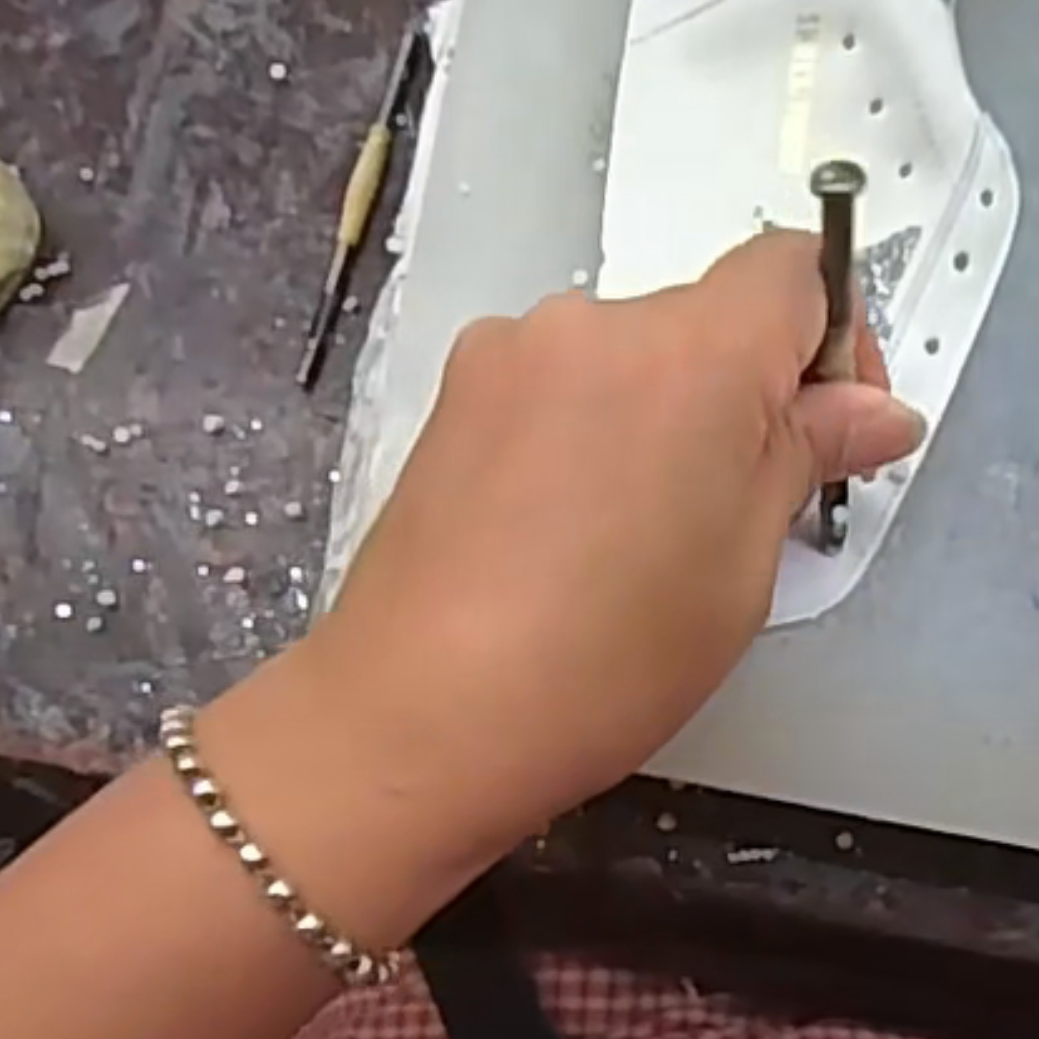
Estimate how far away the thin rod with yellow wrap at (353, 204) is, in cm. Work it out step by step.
Opposite edges: (413, 21), (306, 392)
True span ~ 10.2 cm
Span in the image = sqrt((413 - 306)**2 + (392 - 21)**2) = 386 px
Focal length ~ 1410 px
Depth = focal length * true span / span in the image = 1410 * 10.2 / 386 = 37.3 cm
